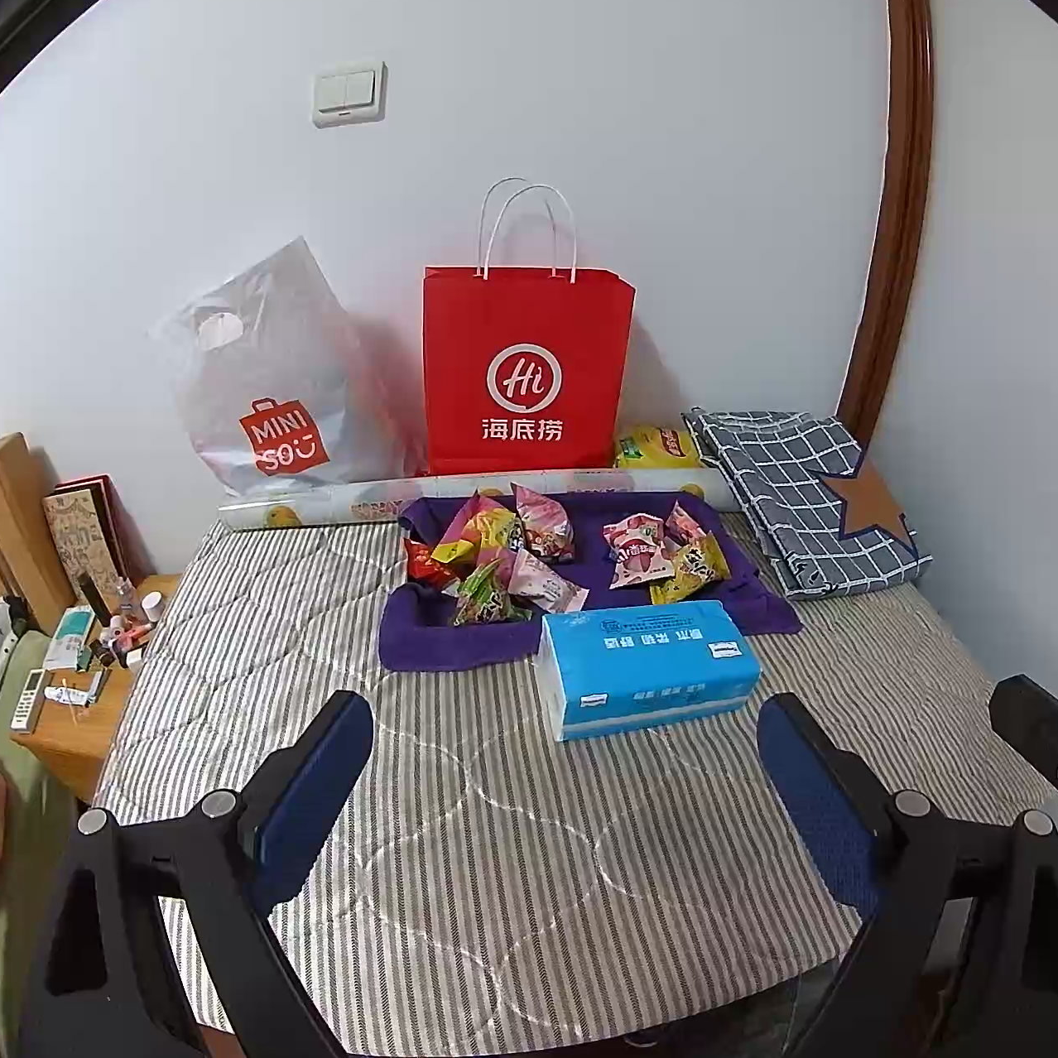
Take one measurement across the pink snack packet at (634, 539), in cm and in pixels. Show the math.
Actual size ≈ 6.9 cm
Edge pixels: (630, 516), (643, 583)
Size in the image = √((643 − 630)² + (583 − 516)²) = 68 px
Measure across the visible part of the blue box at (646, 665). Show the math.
Actual size ≈ 9.4 cm
Edge pixels: (640, 605), (653, 724)
Size in the image = √((653 − 640)² + (724 − 605)²) = 120 px
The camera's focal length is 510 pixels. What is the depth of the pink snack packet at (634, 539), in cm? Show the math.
Depth = focal length × actual size / size in the image = 510 × 6.9 / 68 = 51.8 cm
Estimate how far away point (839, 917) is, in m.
0.248
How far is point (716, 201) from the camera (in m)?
0.547
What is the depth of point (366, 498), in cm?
53.7
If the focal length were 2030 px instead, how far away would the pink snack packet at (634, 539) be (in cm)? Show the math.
Depth = focal length × actual size / size in the image = 2030 × 6.9 / 68 = 206.0 cm
